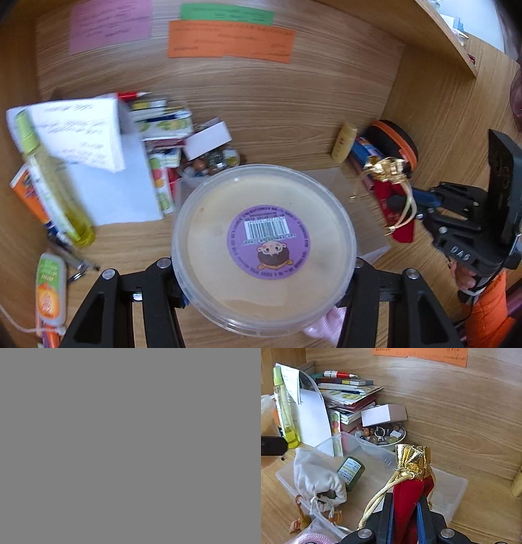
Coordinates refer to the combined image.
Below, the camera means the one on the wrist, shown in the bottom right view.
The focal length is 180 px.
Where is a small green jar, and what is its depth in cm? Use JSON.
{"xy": [350, 472], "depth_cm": 29.6}
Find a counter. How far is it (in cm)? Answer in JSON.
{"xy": [493, 523], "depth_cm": 27.2}
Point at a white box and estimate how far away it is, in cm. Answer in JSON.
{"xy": [382, 414], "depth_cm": 34.6}
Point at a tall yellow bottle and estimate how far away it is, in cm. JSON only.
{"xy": [286, 407], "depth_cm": 36.1}
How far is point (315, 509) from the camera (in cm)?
19.7
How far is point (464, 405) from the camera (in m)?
0.331
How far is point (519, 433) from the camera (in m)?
0.301
